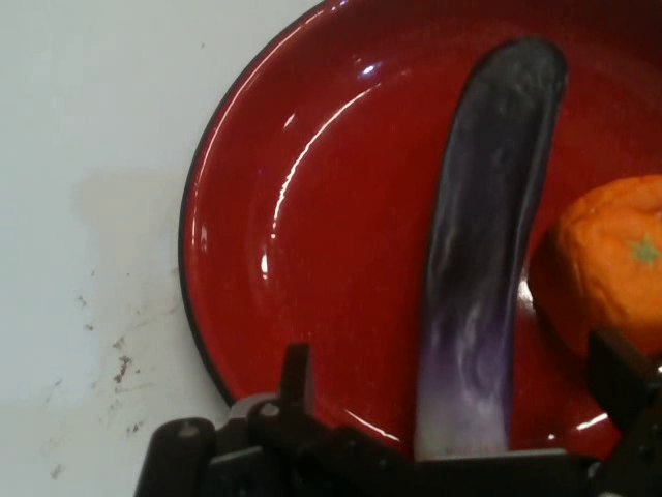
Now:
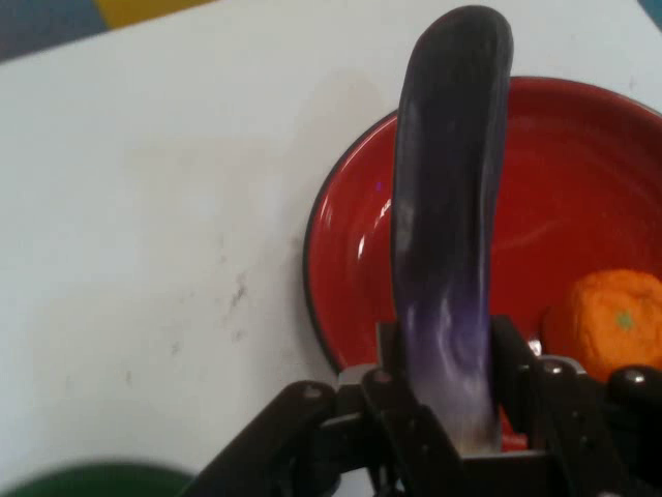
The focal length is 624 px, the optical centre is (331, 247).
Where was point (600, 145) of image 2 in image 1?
[531, 28]
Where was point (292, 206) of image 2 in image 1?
[164, 229]
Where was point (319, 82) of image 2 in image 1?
[158, 60]
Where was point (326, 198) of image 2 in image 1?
[193, 207]
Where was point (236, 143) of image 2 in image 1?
[71, 169]
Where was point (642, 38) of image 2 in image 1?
out of view
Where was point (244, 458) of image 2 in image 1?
on the gripper
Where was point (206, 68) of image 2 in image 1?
[12, 87]
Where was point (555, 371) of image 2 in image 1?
on the gripper
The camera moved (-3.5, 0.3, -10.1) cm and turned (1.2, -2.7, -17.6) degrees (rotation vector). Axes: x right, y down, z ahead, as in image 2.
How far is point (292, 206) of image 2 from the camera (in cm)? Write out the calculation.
In image 1: (164, 229)
Lens distortion: small
Without the rotation = (164, 229) rotated by (-1.2, 2.7, 17.6) degrees = (206, 197)
Disparity in x = 206 - 292 = -86 px
Pixels from centre = 206 - 331 = -125 px
Depth = (focal length * move right - pixels from centre * move ahead) / disparity = (624 * (-3.5) - (-125) * (-10.1)) / (-86) = (-2184 - 1262.5) / (-86) = -3446.5 / (-86) = 40.1 cm
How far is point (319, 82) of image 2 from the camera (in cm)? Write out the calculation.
In image 1: (158, 60)
Lens distortion: small
Without the rotation = (158, 60) rotated by (-1.2, 2.7, 17.6) degrees = (251, 37)
Disparity in x = 251 - 319 = -68 px
Pixels from centre = 251 - 331 = -80 px
Depth = (focal length * move right - pixels from centre * move ahead) / disparity = (624 * (-3.5) - (-80) * (-10.1)) / (-68) = (-2184 - 808) / (-68) = -2992 / (-68) = 44.0 cm
